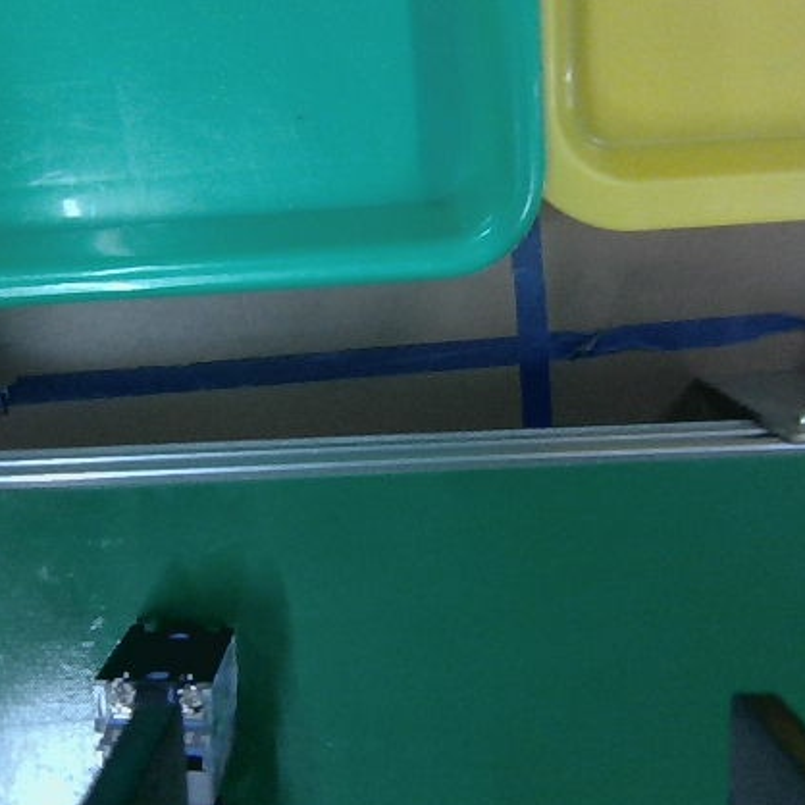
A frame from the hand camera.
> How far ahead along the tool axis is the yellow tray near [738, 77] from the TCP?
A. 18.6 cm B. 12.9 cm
B.
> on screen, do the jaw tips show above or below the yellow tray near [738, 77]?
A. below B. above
A.
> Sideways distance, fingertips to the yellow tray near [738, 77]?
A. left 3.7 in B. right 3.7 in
B.
